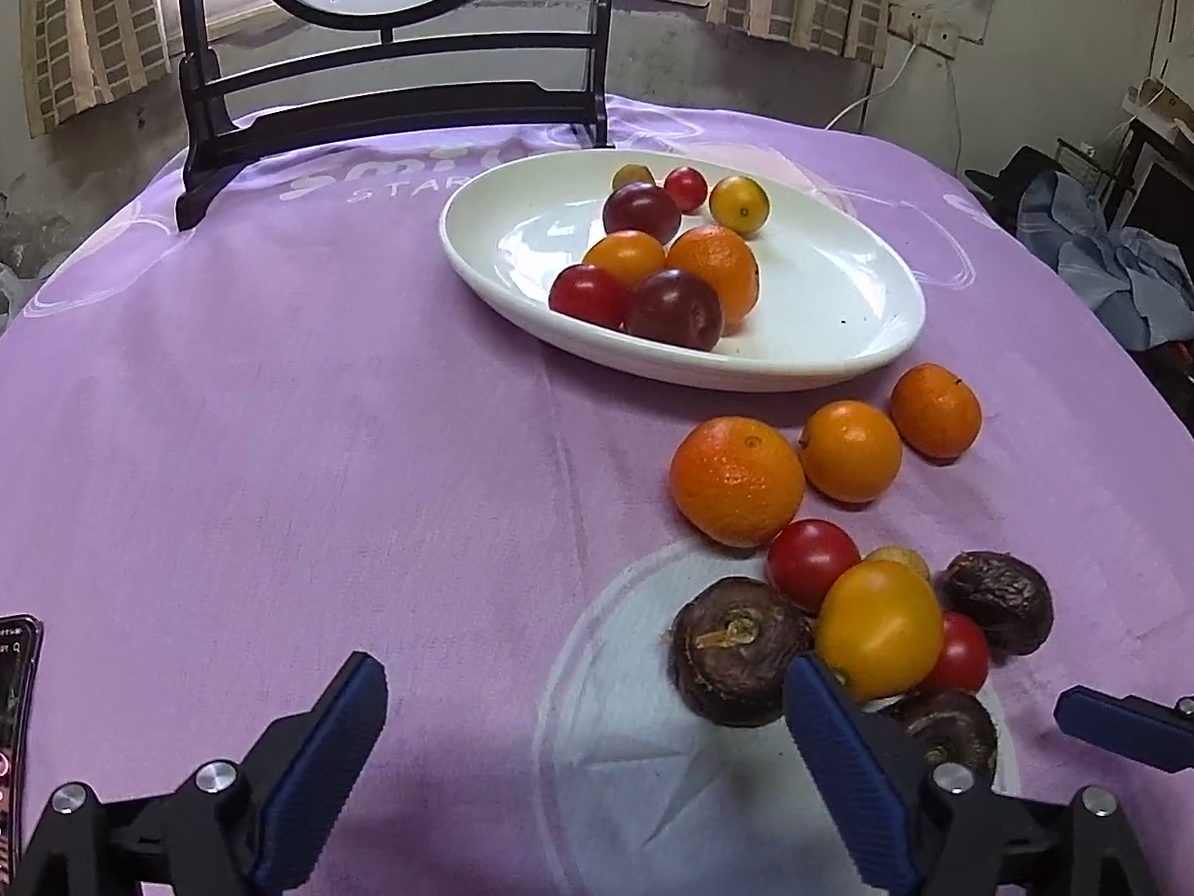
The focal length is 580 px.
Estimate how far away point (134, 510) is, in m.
0.176
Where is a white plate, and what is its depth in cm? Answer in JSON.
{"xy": [838, 310], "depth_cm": 27.4}
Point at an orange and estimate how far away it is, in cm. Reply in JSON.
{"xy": [734, 474], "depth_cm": 16.7}
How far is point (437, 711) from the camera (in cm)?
14.7
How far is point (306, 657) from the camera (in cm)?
15.2
